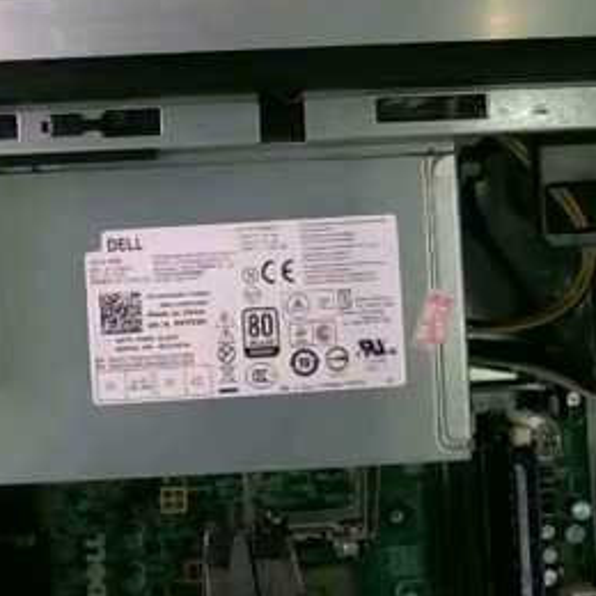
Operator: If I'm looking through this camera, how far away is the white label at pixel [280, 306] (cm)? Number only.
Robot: 22.4
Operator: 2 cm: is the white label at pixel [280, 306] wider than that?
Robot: yes
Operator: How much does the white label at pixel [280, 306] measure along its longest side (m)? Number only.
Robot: 0.078
